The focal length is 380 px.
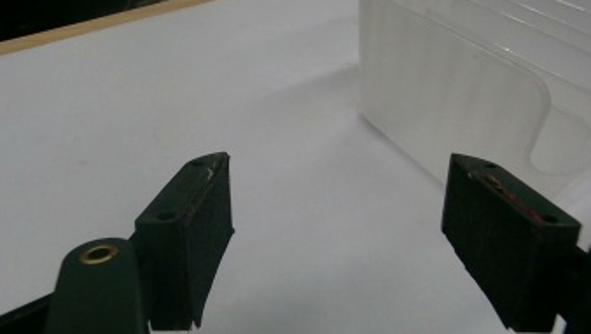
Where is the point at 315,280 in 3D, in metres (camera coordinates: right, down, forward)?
(0.010, 0.056, 0.187)

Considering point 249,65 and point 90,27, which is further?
point 90,27

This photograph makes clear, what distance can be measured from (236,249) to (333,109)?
0.419 ft

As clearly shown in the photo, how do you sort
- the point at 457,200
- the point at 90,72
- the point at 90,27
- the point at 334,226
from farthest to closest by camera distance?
the point at 90,27 → the point at 90,72 → the point at 334,226 → the point at 457,200

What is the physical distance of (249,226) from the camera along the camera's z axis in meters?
0.210

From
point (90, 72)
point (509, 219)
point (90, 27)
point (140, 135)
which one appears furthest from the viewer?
point (90, 27)

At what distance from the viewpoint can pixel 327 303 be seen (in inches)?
7.06

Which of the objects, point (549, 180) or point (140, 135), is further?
point (140, 135)

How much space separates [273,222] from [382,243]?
0.195 feet

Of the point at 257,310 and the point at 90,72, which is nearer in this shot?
the point at 257,310

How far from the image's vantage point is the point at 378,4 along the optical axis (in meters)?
0.193

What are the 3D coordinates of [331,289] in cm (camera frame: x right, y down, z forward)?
(1.7, 5.9, 18.4)

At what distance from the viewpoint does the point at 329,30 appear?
356mm

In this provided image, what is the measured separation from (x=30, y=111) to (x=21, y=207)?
0.315ft

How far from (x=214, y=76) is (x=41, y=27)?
1526 millimetres

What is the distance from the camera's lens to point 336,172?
9.25 inches

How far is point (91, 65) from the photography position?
32.3cm

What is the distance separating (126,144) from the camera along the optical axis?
256 millimetres

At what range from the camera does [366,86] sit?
241 mm

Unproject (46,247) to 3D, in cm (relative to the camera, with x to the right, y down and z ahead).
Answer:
(-13.2, 4.3, 20.4)

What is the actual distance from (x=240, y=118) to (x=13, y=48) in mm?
250

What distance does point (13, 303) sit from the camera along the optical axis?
0.600ft

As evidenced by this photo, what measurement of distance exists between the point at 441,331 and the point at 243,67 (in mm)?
240
